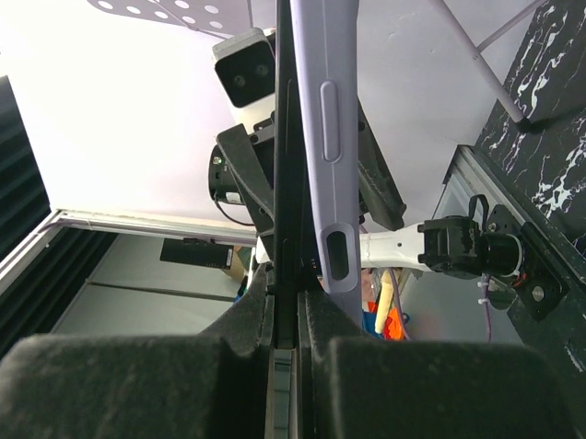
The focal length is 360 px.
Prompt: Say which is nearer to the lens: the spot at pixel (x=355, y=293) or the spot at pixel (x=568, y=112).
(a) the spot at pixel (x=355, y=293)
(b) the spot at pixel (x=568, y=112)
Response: a

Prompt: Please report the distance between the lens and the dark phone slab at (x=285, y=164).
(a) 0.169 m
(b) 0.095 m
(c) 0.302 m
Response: b

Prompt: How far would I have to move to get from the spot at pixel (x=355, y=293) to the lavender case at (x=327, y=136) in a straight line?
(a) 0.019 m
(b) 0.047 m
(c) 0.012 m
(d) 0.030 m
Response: b

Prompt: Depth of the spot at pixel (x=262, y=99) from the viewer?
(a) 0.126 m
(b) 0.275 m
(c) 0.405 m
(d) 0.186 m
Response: b

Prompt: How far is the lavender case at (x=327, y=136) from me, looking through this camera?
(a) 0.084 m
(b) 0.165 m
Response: a

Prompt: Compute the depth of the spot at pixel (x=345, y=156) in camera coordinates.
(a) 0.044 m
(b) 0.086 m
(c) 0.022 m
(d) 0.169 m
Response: b

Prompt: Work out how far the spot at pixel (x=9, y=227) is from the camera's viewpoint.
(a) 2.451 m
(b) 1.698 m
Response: a

